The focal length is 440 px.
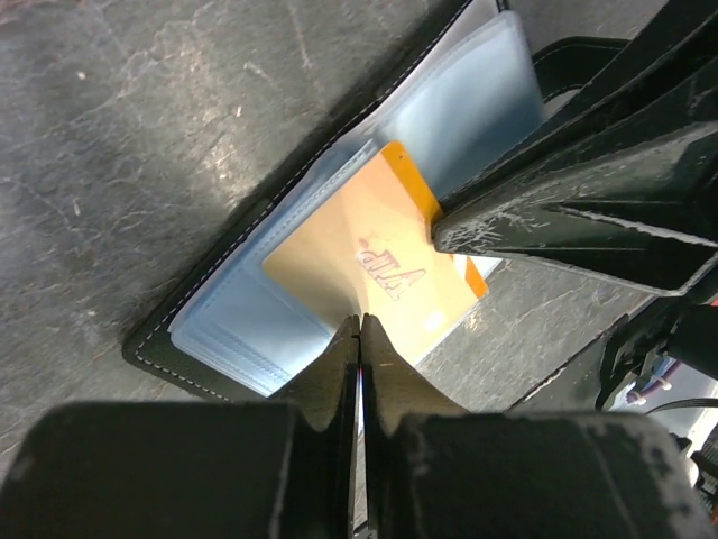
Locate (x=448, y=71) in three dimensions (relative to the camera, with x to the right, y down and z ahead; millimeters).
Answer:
(25, -61, 133)

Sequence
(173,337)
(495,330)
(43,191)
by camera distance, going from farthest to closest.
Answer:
1. (495,330)
2. (173,337)
3. (43,191)

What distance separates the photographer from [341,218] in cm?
13.1

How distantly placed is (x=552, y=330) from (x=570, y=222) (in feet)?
0.52

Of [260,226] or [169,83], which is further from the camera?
[260,226]

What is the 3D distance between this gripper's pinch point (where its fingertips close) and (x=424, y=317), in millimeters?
31

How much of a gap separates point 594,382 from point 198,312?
33.9 centimetres

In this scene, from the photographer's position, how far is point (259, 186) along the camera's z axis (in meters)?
0.12

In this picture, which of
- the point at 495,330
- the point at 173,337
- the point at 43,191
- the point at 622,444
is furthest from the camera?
the point at 495,330

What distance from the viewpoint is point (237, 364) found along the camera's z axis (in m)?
0.13

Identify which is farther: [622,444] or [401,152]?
[401,152]

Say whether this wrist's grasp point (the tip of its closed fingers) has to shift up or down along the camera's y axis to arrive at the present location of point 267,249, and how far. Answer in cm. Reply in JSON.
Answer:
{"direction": "up", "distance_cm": 2.6}

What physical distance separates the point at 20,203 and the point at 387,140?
3.65 inches

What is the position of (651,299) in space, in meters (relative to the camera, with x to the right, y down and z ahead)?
(0.233, 0.023, 0.355)

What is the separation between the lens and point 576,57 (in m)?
0.16

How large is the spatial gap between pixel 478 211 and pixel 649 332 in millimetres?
300

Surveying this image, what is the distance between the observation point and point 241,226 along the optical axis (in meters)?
0.12

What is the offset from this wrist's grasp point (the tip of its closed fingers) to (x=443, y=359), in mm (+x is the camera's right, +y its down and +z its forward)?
(40, 24, 66)

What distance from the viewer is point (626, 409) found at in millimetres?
431

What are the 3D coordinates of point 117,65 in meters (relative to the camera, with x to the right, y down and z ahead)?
(-0.054, -0.044, 0.094)

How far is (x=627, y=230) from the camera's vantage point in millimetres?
138

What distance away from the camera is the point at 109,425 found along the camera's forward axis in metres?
0.03

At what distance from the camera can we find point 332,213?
129 millimetres

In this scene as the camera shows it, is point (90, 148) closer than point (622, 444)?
No

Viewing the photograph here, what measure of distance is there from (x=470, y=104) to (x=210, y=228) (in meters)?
0.09

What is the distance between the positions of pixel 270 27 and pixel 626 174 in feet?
0.33

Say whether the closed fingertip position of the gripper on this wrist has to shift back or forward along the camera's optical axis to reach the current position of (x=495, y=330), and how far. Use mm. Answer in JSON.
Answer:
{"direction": "forward", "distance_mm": 83}
